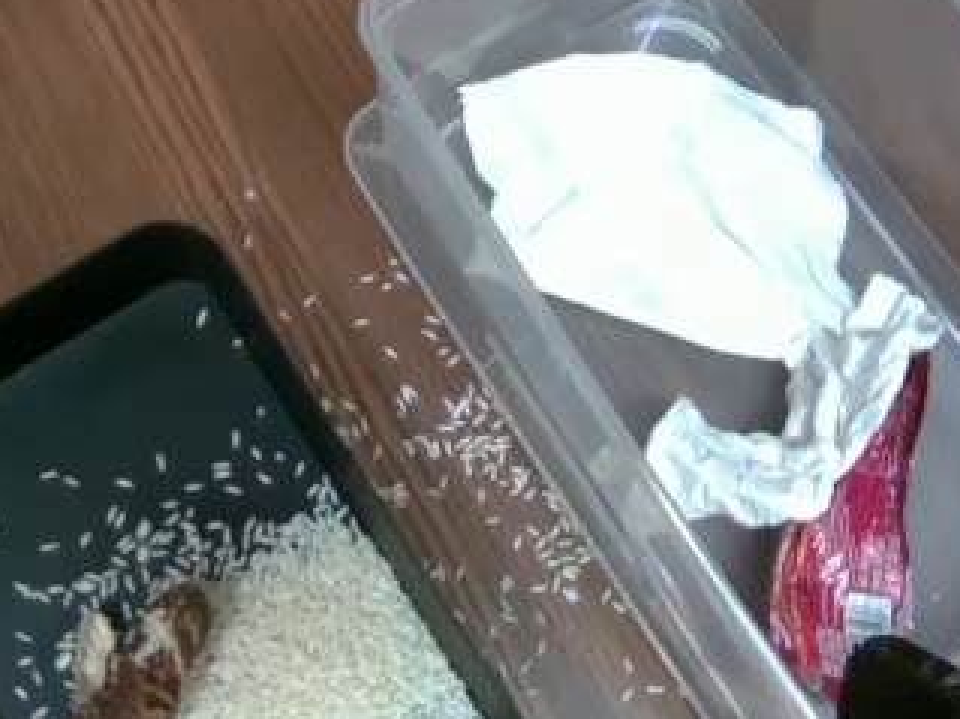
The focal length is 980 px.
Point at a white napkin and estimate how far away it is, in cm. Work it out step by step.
Position in the image: (669, 209)
Edges: (582, 56), (847, 469)
Apparent span = sqrt((847 - 582)^2 + (469 - 56)^2) = 491 px
Actual span: about 19.4 cm
Distance from the camera = focal length * actual span / apparent span = 980 * 19.4 / 491 = 38.7 cm
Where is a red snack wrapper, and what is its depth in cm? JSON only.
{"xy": [844, 588], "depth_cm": 34.4}
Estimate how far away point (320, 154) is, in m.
0.419
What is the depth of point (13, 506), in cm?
37.3
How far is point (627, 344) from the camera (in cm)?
39.8
